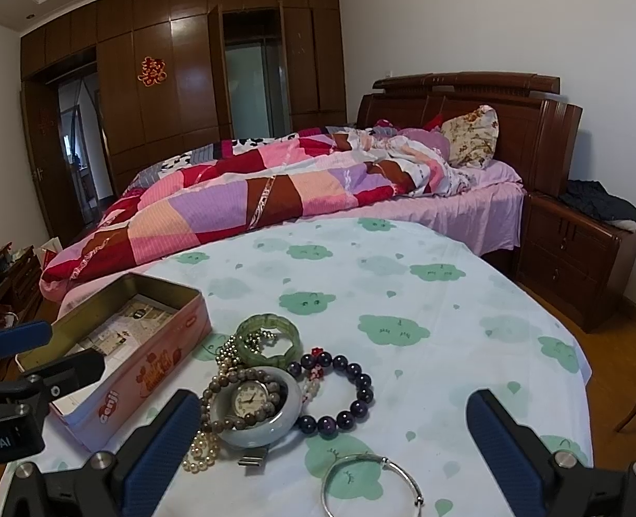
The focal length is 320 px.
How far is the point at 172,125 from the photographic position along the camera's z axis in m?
2.806

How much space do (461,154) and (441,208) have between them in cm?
49.0

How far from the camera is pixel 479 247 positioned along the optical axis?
1.215 m

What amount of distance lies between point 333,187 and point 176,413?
1.060 meters

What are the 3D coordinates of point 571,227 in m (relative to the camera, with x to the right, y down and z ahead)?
(1.031, -0.168, 1.006)

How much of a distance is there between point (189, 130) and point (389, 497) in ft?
11.176

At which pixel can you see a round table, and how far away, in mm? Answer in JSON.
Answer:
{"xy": [445, 279], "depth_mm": 360}

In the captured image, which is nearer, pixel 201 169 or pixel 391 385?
pixel 391 385

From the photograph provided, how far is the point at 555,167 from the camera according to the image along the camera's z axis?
1126 mm

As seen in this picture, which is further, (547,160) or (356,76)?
(356,76)

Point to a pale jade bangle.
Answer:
[263,428]

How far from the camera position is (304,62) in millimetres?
2957

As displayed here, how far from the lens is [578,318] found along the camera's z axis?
1.019 m

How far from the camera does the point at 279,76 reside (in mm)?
2953

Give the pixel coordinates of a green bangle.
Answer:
(269, 334)

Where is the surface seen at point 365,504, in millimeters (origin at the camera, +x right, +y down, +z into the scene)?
(28, 147, 149)

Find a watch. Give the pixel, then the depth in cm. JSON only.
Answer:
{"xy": [251, 398], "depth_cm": 22.1}

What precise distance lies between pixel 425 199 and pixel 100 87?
10.585 ft

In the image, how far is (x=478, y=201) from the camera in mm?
1170

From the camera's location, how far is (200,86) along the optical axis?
108.70 inches

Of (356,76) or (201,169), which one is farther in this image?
(356,76)

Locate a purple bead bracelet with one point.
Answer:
(346, 394)

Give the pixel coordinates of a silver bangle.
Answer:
(372,501)
